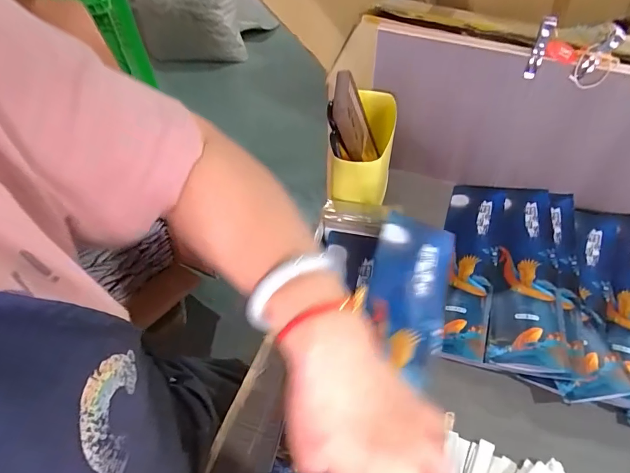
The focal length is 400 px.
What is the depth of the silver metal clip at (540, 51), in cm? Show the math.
Opposite edges: (552, 15), (530, 79)
Actual span ≈ 7.4 cm
Span in pixels = sqrt((552 - 530)^2 + (79 - 15)^2) = 68 px
Distance from the camera = focal length * actual span / span in pixels = 400 * 7.4 / 68 = 43.5 cm
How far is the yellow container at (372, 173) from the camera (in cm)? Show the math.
Opposite edges: (369, 89), (353, 202)
Actual span ≈ 14.4 cm
Span in pixels = sqrt((369 - 353)^2 + (202 - 89)^2) = 114 px
Distance from the camera = focal length * actual span / span in pixels = 400 * 14.4 / 114 = 50.5 cm
